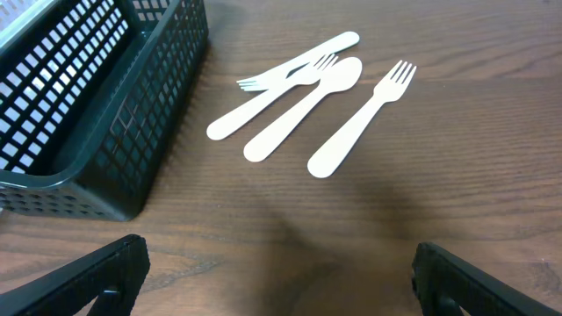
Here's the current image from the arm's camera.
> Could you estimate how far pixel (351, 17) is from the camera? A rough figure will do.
0.37m
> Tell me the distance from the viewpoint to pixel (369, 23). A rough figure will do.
0.36m
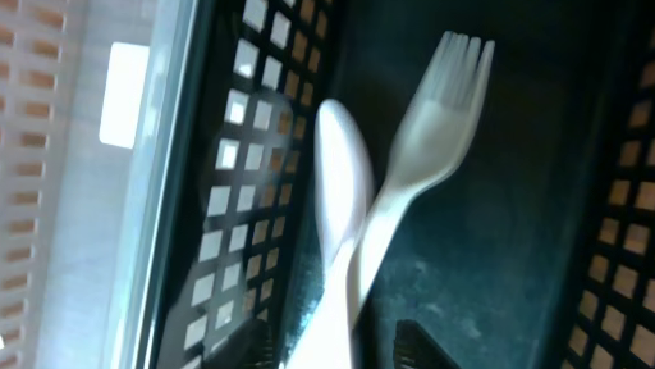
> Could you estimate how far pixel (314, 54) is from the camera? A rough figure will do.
0.15m
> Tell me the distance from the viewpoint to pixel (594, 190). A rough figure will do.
0.14m
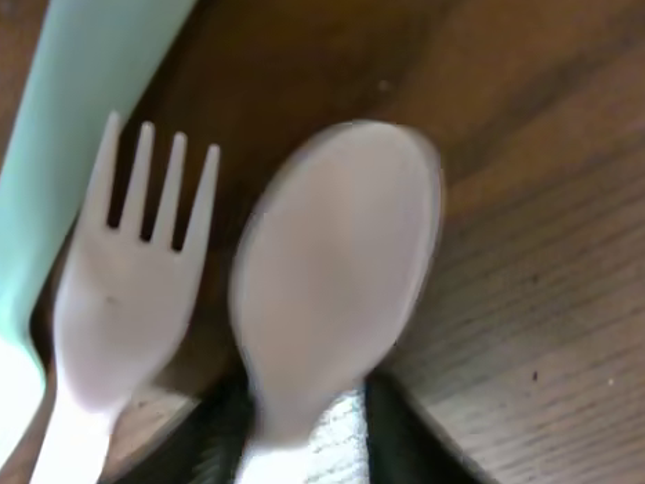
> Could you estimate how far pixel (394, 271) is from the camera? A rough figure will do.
0.08m
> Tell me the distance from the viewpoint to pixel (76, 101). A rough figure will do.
0.08m
